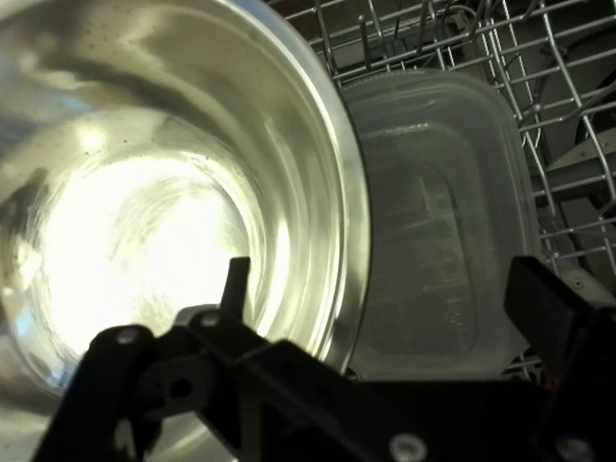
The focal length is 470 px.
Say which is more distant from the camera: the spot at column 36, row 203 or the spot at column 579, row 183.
the spot at column 579, row 183
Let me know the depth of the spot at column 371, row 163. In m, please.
0.329 meters
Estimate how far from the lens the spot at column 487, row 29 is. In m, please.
0.360 meters
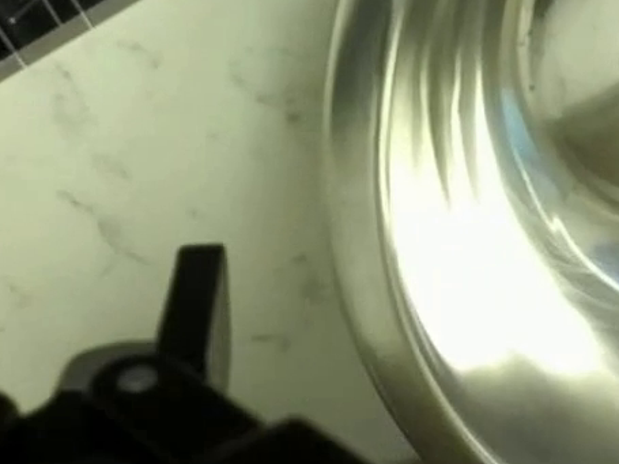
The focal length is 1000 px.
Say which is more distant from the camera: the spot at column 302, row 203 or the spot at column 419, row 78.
the spot at column 302, row 203
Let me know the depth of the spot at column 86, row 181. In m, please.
0.302 meters
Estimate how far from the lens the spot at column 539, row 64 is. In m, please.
0.304 meters
